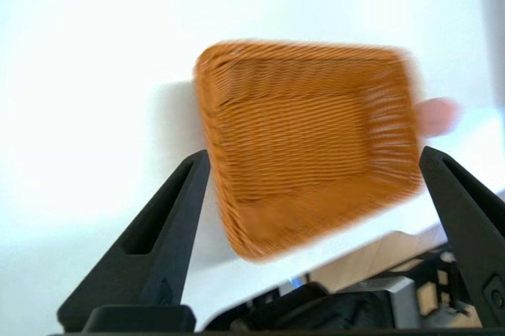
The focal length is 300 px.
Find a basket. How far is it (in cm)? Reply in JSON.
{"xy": [306, 140], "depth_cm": 41.2}
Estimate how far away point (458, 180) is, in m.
0.103
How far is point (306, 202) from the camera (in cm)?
37.8
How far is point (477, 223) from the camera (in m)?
0.087
